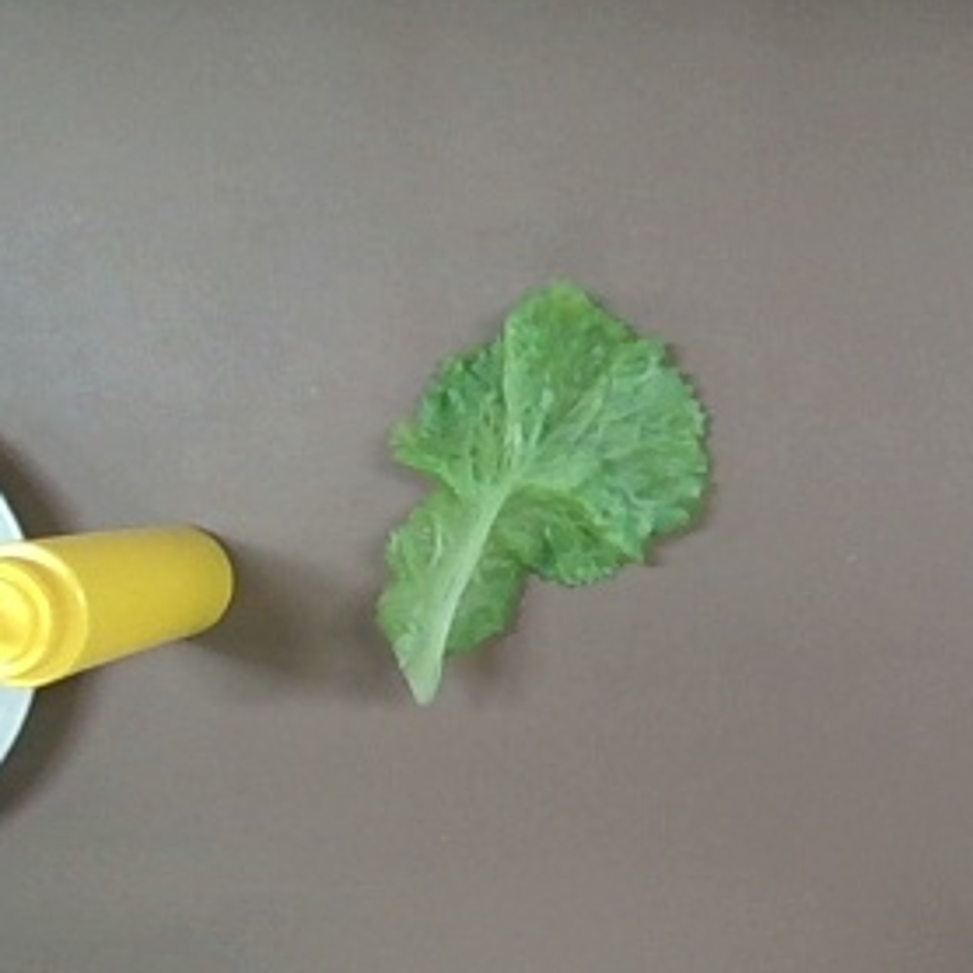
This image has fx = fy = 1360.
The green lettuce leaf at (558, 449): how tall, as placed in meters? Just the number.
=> 0.023
